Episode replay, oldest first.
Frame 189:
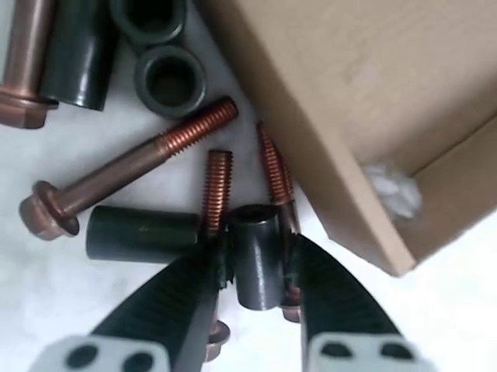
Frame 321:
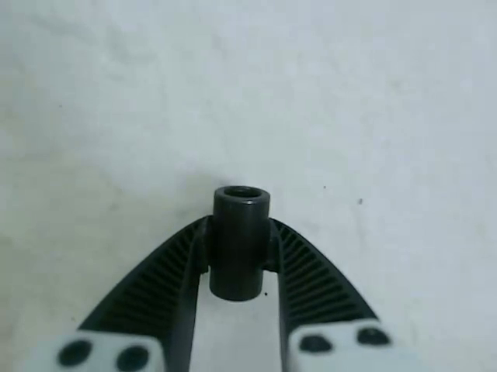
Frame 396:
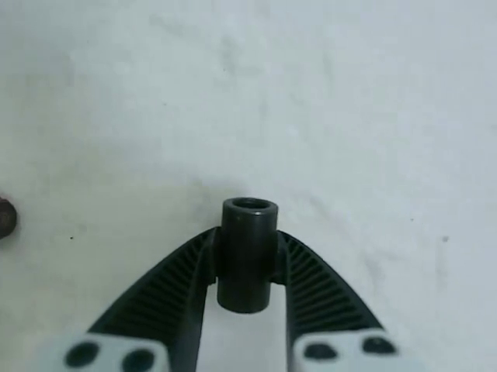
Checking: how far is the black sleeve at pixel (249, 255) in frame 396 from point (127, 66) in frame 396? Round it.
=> Measured point to point, the black sleeve at pixel (249, 255) in frame 396 and point (127, 66) in frame 396 are 9 cm apart.
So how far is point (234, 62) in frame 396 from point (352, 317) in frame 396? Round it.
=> The distance separating point (234, 62) in frame 396 and point (352, 317) in frame 396 is roughly 10 cm.
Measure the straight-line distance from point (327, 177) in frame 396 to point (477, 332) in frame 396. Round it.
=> The straight-line distance between point (327, 177) in frame 396 and point (477, 332) in frame 396 is 9 cm.
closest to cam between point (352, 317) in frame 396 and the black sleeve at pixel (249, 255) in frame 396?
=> Point (352, 317) in frame 396 and the black sleeve at pixel (249, 255) in frame 396 differ in depth, and the closer of them is point (352, 317) in frame 396.
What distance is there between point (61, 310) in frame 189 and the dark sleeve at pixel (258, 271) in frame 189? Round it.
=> The segment joining point (61, 310) in frame 189 and the dark sleeve at pixel (258, 271) in frame 189 has a length of 7 cm.
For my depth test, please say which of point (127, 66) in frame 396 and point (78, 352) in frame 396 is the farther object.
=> Comparing point (127, 66) in frame 396 with point (78, 352) in frame 396, the object at greater depth is point (127, 66) in frame 396.
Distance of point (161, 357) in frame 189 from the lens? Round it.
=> The z-distance from the camera to point (161, 357) in frame 189 is 7 cm.
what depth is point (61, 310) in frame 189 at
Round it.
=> Looking through the camera, point (61, 310) in frame 189 is about 13 cm away.
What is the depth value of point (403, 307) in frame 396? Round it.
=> Point (403, 307) in frame 396 appears at a camera distance of 15 cm.
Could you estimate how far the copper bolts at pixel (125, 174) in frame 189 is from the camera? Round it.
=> The distance between the camera and the copper bolts at pixel (125, 174) in frame 189 comes out to 11 cm.
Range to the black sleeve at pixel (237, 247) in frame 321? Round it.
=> In camera coordinates, the black sleeve at pixel (237, 247) in frame 321 has a depth of 12 cm.
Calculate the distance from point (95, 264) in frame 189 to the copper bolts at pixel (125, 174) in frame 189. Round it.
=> The direct distance between point (95, 264) in frame 189 and the copper bolts at pixel (125, 174) in frame 189 works out to 4 cm.
